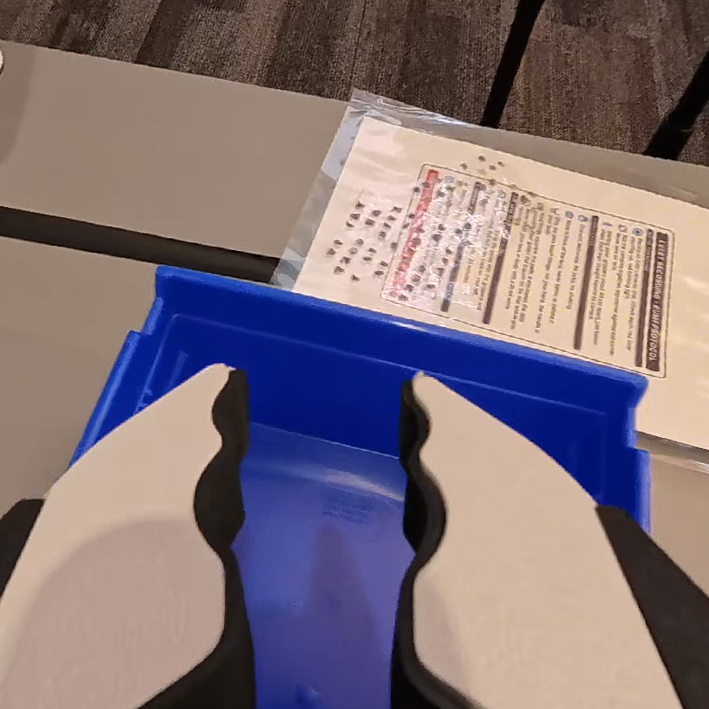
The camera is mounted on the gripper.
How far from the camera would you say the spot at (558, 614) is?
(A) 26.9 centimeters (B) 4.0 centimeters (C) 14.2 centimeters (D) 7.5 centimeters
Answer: (D)
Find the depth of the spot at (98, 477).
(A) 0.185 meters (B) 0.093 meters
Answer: (B)
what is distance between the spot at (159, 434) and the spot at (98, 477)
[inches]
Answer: 0.5 inches
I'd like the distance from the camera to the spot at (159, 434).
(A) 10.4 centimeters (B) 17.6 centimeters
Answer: (A)
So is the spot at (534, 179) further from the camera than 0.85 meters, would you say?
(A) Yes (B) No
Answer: (B)
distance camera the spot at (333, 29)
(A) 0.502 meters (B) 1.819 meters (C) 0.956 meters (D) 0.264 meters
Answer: (B)
